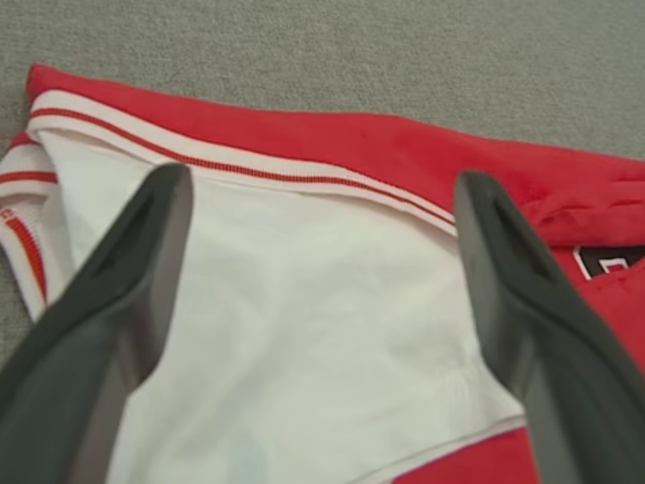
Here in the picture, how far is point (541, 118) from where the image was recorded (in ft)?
1.053

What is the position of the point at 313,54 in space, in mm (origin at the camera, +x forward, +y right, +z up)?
(267, -4, 78)

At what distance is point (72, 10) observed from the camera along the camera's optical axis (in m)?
0.221

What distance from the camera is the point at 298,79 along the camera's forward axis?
0.835 feet

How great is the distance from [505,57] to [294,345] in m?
0.225

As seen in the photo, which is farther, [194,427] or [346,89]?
[346,89]

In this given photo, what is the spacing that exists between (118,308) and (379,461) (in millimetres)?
114

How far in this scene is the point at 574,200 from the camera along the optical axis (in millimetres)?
272

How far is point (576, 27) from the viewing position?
40.7 cm

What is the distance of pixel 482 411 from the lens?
199 mm

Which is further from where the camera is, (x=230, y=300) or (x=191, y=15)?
(x=191, y=15)

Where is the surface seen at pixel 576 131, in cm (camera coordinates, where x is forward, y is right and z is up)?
(32.8, 12.7, 5.5)

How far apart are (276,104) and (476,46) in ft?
0.466

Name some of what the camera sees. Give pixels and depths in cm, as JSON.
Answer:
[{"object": "white sleeve", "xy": [303, 367], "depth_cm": 18.0}]

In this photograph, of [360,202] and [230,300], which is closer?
[230,300]

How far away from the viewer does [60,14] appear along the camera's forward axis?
21.8 cm

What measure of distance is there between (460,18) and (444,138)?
120 millimetres

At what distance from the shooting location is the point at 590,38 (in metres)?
0.404
